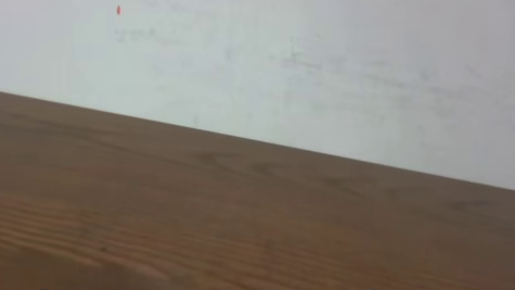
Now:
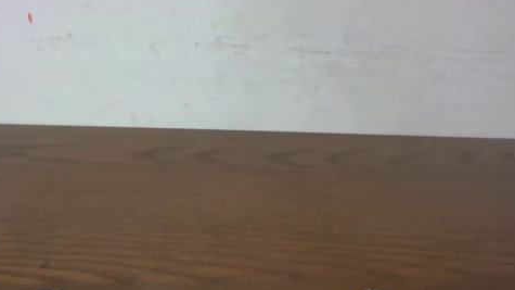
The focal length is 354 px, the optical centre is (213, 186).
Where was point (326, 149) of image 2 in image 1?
[383, 182]
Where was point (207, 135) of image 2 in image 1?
[265, 148]
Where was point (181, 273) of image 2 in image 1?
[233, 281]
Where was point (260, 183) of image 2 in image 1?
[315, 205]
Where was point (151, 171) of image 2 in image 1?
[209, 174]
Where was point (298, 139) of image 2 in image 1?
[355, 167]
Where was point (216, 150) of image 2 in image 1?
[273, 164]
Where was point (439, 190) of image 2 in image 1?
[501, 246]
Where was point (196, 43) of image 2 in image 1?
[271, 57]
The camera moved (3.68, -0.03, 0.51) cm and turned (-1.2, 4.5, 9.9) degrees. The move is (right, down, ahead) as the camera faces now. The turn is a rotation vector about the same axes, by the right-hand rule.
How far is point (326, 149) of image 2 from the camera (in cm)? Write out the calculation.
Match in image 1: (383, 182)
Lens distortion: small
Corrected for the turn = (383, 182) rotated by (1.2, -4.5, -9.9) degrees = (347, 149)
Shift in x = 347 − 326 = 21 px
Pixels from centre = 347 − 213 = 134 px
Depth = (focal length × move right − pixels from centre × move ahead) ÷ shift = (354 × 3.68 − 134 × 0.51) ÷ 21 = (1302.72 − 68.34) ÷ 21 = 1234.38 ÷ 21 = 58.8 cm
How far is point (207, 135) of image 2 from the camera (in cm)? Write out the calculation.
Match in image 1: (265, 148)
Lens distortion: small
Corrected for the turn = (265, 148) rotated by (1.2, -4.5, -9.9) degrees = (229, 135)
Shift in x = 229 − 207 = 22 px
Pixels from centre = 229 − 213 = 16 px
Depth = (focal length × move right − pixels from centre × move ahead) ÷ shift = (354 × 3.68 − 16 × 0.51) ÷ 22 = (1302.72 − 8.16) ÷ 22 = 1294.56 ÷ 22 = 58.8 cm
